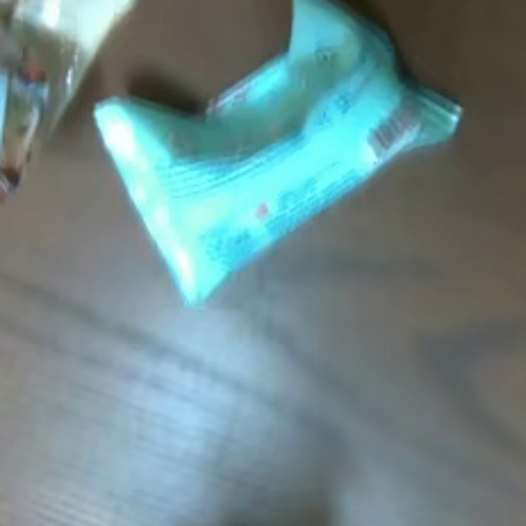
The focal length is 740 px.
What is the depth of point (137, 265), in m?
0.32
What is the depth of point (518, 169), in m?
0.31
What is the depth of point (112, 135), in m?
0.28
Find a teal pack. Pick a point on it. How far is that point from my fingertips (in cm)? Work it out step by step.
Where the fingertips would meet: at (274, 434), depth: about 9.5 cm
Teal pack: at (235, 171), depth: about 26.3 cm
Ahead = object depth - fingertip depth = 26.3 - 9.5 = 16.8 cm
Right of the fingertips: about -1.6 cm
Down from the fingertips: about -3.4 cm
Distance = sqrt(ahead^2 + right^2 + down^2) = sqrt(16.8^2 + (-1.6)^2 + (-3.4)^2) = 17.2 cm
